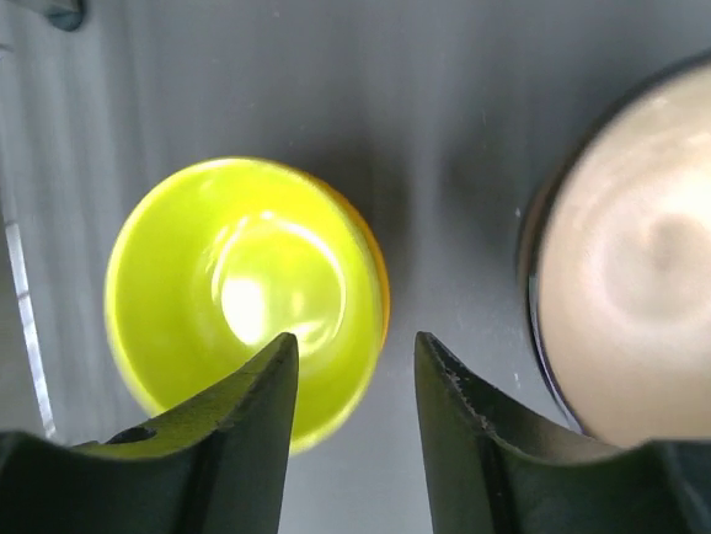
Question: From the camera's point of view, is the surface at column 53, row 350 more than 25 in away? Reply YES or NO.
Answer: NO

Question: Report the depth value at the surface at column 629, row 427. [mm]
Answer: Approximately 154 mm.

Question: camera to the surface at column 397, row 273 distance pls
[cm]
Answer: Close to 24.8 cm.

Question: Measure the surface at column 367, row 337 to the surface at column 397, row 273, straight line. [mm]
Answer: ~66 mm

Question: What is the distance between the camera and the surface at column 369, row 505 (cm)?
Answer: It's 27.3 cm away.

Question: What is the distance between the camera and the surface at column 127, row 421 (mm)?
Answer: Looks like 294 mm.

